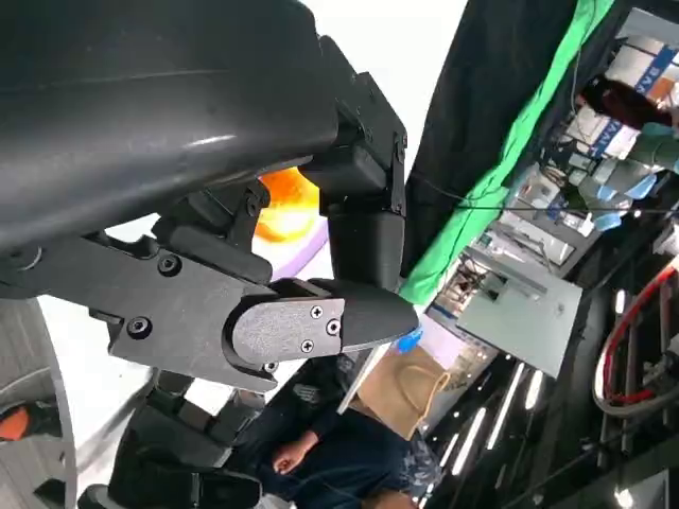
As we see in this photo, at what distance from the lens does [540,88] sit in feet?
2.37

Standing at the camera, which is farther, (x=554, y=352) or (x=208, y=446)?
(x=554, y=352)

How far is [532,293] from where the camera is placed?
156.2cm

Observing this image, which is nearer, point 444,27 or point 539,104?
point 444,27

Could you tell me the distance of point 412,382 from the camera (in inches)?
60.46

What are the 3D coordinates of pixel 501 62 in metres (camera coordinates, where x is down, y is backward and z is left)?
(-0.340, -0.723, -0.272)

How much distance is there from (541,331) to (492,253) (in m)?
0.43

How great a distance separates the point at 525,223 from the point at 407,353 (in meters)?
5.16

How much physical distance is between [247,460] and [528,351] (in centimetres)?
107.5

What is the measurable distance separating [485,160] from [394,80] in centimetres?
47.9

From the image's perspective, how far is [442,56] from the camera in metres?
0.52

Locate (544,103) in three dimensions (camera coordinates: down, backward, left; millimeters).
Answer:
(-315, -850, -409)

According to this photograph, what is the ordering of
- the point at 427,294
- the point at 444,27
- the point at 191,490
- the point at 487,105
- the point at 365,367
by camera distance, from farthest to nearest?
the point at 365,367
the point at 427,294
the point at 487,105
the point at 444,27
the point at 191,490

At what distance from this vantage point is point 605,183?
118.3 cm

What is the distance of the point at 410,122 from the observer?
1.846ft

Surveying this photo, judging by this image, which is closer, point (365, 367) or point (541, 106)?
point (541, 106)

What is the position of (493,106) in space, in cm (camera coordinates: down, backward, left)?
(-28.3, -78.3, -28.0)

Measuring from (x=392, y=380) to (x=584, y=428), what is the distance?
280.9 cm

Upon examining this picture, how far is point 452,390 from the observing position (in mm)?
5770

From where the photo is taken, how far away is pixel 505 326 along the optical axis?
1440 millimetres

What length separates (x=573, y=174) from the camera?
1.24 metres

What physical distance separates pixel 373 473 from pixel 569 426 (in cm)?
273.1

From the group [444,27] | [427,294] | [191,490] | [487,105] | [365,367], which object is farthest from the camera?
[365,367]
